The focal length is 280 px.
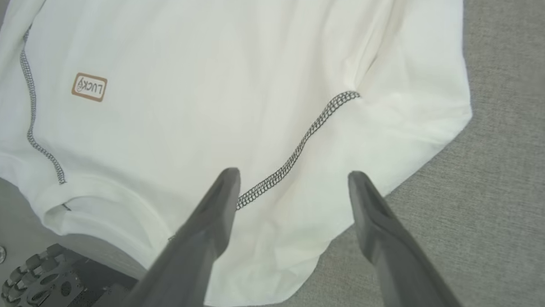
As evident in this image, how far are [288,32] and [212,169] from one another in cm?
11.4

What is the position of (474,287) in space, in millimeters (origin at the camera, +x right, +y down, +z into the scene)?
(117, 77, 153)

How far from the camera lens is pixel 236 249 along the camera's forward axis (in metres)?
0.20

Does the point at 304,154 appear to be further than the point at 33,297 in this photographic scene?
No

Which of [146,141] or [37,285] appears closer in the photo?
[146,141]

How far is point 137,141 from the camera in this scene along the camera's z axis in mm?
222

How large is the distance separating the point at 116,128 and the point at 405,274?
0.23 m

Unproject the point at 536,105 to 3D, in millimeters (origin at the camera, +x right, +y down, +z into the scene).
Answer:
(158, -28, 154)

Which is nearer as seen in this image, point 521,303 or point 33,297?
point 521,303

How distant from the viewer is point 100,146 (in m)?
0.23

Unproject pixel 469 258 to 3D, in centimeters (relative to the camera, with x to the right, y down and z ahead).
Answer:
(11.5, 6.1, 15.5)

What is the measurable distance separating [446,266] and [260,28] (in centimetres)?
20.2

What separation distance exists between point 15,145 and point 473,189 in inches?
14.78

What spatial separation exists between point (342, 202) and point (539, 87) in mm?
137

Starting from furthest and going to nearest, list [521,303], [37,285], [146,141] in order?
1. [37,285]
2. [146,141]
3. [521,303]

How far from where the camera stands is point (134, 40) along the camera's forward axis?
0.24m

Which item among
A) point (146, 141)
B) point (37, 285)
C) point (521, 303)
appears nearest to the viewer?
point (521, 303)

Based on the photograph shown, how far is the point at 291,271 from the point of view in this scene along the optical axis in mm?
180

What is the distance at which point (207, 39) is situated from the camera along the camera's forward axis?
0.718 ft

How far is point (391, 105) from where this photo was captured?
0.524 ft

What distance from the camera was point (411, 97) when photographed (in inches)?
6.23

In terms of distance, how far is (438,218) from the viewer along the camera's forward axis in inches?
6.34

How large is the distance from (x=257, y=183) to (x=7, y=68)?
0.955 feet
